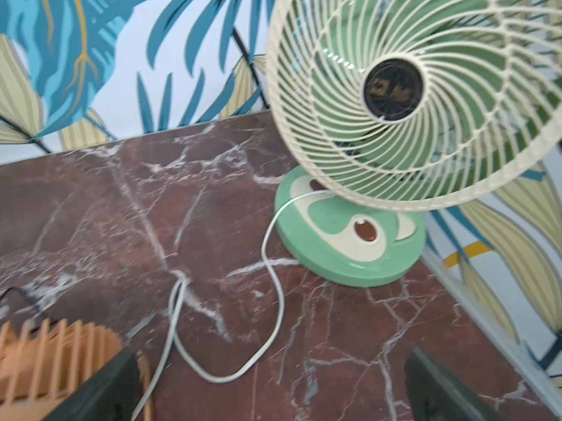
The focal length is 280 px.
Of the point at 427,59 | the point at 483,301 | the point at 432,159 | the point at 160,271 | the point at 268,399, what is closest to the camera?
the point at 427,59

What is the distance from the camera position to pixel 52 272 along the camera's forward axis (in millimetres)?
334

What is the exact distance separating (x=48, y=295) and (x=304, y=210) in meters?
0.326

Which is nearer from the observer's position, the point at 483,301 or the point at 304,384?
the point at 304,384

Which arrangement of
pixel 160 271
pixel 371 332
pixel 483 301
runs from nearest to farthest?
1. pixel 371 332
2. pixel 160 271
3. pixel 483 301

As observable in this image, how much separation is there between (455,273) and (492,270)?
55 mm

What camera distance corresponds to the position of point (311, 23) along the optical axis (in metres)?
0.227

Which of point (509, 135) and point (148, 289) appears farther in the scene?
point (148, 289)

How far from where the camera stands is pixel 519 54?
0.601ft

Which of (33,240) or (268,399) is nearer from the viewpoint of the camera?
(268,399)

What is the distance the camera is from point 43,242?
358mm

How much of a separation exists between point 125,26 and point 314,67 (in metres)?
0.372

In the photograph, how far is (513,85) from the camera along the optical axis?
0.193m

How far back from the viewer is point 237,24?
50.3 cm

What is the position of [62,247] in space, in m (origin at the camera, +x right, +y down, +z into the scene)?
(-0.287, 0.045, 0.355)

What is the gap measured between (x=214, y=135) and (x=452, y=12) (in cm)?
42.7

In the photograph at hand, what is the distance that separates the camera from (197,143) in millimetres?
513

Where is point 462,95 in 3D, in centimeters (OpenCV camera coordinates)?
(13.1, -7.8, 20.5)

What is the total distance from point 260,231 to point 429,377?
0.322 m

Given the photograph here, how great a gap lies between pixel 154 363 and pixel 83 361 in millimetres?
114

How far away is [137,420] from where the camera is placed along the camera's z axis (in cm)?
25.1

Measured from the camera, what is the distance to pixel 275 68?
0.260m

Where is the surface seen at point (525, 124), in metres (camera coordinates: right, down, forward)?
(0.175, -0.058, 0.205)
